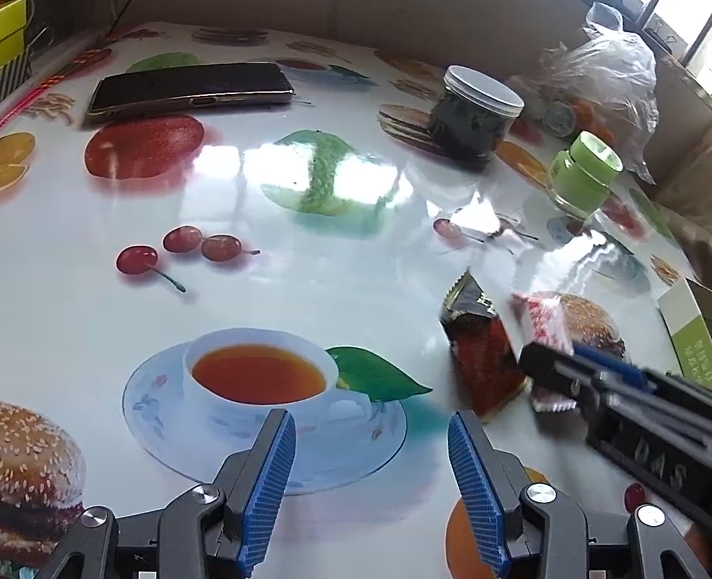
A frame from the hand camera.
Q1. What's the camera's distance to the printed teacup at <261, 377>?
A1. About 5.7 inches.

